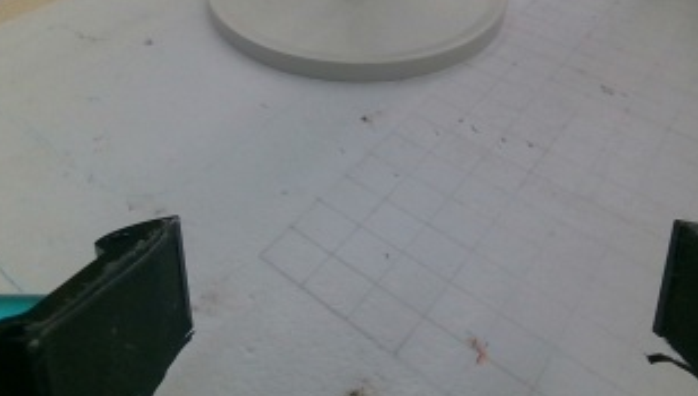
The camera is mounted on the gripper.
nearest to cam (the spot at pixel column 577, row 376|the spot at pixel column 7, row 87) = spot at pixel column 577, row 376
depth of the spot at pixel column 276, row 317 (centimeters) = 19.3
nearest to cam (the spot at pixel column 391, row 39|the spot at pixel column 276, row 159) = spot at pixel column 276, row 159
